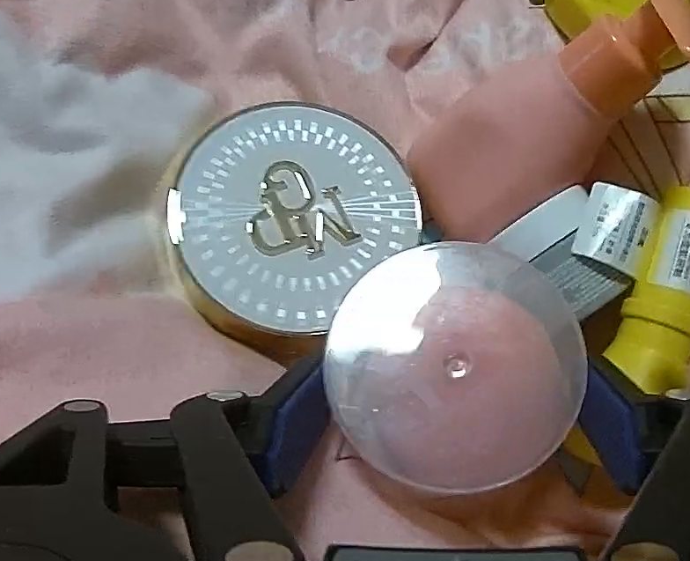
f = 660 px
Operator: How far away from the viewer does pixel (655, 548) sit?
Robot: 6.1 cm
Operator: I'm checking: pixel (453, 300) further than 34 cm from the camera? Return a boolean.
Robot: false
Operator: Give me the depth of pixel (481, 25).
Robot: 22.9 cm
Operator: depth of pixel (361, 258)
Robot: 18.9 cm
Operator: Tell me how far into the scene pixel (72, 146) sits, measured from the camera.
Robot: 18.4 cm
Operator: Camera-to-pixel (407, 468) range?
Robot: 13.2 cm
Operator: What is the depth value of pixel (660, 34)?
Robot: 14.7 cm
